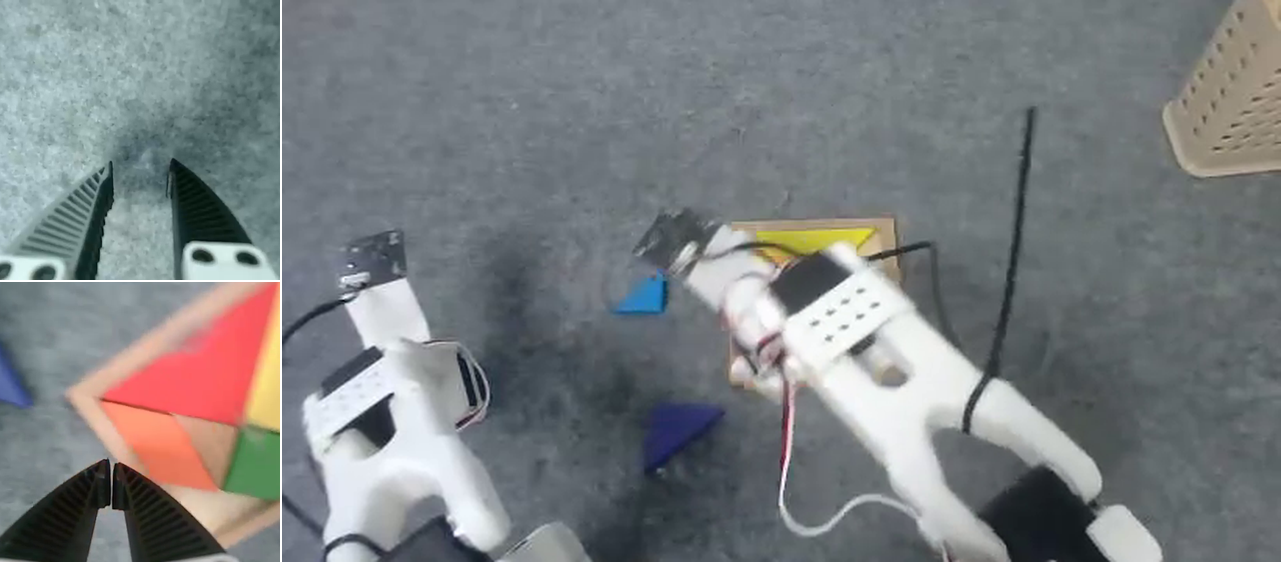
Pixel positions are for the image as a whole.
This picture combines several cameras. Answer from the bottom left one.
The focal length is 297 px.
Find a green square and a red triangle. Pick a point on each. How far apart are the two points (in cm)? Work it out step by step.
Green square: pixel (260, 462), depth ≈ 15.7 cm
Red triangle: pixel (200, 370), depth ≈ 14.1 cm
Difference in the image plane ≈ 5.8 cm
Depth difference = 15.7 − 14.1 = 1.6 cm
Distance = √(difference in the image plane² + depth difference²) = √(5.8² + 1.6²) = 6.0 cm
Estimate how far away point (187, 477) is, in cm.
15.8
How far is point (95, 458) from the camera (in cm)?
15.9
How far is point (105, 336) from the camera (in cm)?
14.3
